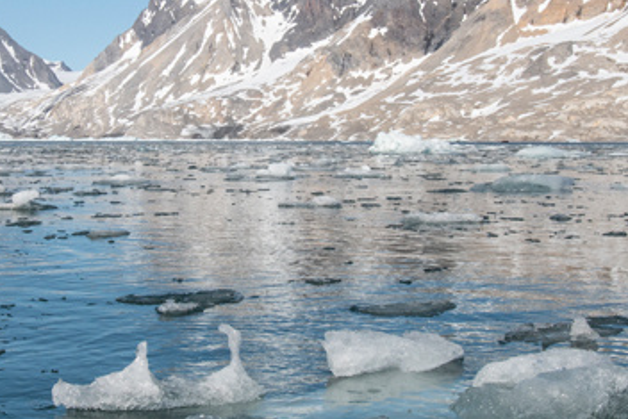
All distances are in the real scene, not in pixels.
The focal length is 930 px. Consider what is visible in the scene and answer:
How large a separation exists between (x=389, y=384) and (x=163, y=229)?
19384 millimetres

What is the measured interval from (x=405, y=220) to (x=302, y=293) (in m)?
14.4

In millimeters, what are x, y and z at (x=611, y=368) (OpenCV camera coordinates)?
(3291, 1760, 10829)

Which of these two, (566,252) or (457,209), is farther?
(457,209)

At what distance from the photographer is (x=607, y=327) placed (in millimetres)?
15699

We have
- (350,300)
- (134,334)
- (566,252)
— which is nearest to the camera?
(134,334)

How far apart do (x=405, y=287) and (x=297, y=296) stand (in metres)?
2.51

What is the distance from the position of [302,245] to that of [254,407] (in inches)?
612

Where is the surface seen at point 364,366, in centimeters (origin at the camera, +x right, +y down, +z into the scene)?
(66, 209, 1269)

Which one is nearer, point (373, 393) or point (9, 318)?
point (373, 393)

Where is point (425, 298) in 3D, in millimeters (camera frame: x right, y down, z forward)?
(2124, 1711, 18336)

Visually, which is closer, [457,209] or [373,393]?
[373,393]

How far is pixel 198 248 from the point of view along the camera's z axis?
26.1 metres

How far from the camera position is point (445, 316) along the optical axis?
16676mm

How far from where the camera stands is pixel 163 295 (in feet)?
60.0

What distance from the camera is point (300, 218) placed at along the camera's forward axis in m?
34.1

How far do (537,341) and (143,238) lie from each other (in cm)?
1608

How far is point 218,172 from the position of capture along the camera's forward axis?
68.7 m

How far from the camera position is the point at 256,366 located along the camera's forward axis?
1294cm

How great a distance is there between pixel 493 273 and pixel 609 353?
790 centimetres

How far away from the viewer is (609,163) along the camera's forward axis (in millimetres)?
78932

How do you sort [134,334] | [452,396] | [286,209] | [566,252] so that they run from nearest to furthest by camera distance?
[452,396] → [134,334] → [566,252] → [286,209]

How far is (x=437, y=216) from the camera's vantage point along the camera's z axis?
31937 mm
